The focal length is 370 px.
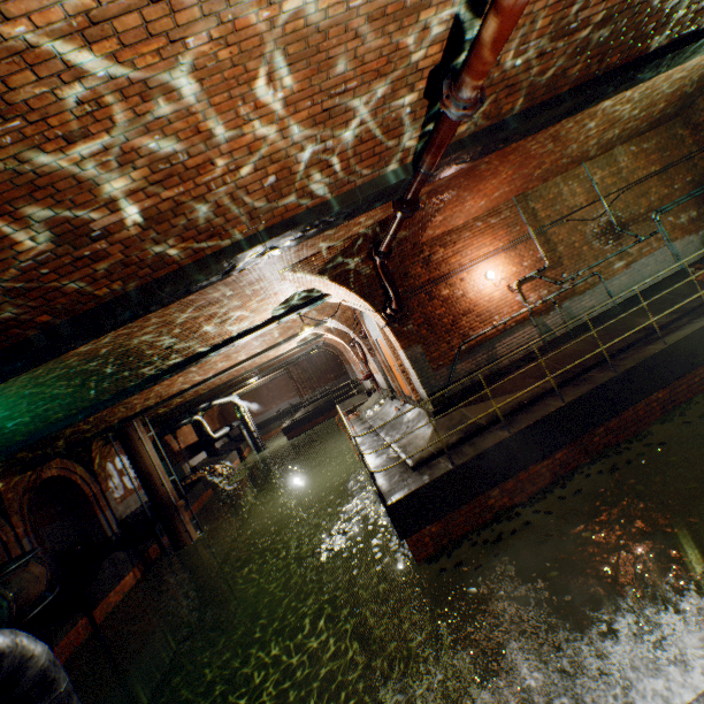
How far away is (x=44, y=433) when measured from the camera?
8.51m

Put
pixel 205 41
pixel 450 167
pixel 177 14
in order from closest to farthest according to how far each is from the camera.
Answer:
pixel 177 14 < pixel 205 41 < pixel 450 167

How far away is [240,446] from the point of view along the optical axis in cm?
3447

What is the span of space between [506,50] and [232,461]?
31.5 metres

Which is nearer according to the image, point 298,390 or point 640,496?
point 640,496

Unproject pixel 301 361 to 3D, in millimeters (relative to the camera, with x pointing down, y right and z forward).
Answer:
(880, -4569, 33796)

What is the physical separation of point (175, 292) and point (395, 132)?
301cm

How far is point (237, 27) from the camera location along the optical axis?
2.19 meters

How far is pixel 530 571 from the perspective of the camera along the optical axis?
692 centimetres

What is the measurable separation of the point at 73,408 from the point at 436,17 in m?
9.65

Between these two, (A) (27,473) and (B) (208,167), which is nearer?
(B) (208,167)

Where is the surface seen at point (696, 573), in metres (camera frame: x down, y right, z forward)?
(4.32, 6.73, 7.19)

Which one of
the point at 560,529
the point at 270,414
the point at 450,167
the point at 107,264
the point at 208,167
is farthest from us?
the point at 270,414

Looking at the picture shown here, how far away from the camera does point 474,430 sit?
25.5ft

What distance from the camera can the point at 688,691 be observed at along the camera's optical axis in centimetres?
611

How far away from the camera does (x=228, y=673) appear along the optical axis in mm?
12854

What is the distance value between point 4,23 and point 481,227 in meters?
9.50

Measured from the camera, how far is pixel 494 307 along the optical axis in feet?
31.1

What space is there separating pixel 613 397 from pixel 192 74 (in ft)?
27.1

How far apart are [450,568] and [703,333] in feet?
22.7

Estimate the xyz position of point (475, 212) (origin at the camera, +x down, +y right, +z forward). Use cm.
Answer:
(-357, 316, 933)

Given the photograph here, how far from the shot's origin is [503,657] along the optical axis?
22.3 ft
